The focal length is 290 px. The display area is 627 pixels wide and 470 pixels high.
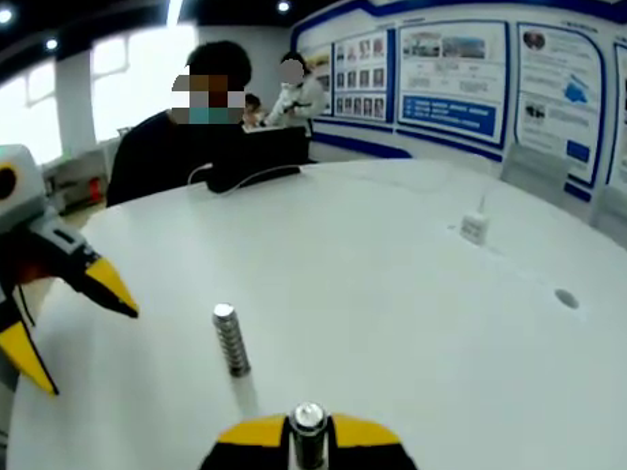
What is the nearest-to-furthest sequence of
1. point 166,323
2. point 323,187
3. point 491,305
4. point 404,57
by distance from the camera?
point 166,323, point 491,305, point 323,187, point 404,57

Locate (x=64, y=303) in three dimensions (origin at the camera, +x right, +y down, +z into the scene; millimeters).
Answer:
(-300, 67, 242)

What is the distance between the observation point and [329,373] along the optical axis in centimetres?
18.0

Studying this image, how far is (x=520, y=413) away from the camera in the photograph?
0.133 metres

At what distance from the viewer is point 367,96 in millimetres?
2962

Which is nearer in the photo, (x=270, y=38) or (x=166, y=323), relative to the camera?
(x=166, y=323)

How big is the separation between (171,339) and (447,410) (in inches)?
8.61

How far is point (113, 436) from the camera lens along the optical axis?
0.118 m

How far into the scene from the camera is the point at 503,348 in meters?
0.192

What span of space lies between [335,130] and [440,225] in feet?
11.600

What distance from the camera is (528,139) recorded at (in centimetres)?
152.9

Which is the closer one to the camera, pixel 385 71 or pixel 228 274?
pixel 228 274

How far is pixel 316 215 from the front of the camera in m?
0.444

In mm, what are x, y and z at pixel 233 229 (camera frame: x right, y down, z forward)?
(-114, -10, 401)

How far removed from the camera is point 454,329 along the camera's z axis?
0.218 meters

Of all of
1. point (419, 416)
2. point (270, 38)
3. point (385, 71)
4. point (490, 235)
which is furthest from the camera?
point (270, 38)

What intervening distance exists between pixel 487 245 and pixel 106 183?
188.65 inches

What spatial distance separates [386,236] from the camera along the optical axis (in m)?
0.379

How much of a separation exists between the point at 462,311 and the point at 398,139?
9.223ft

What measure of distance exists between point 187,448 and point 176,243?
29.5 centimetres

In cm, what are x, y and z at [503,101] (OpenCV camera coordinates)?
(137.4, -105.0, 160.9)

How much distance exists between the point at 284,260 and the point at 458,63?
244.2cm

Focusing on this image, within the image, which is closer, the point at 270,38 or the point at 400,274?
the point at 400,274
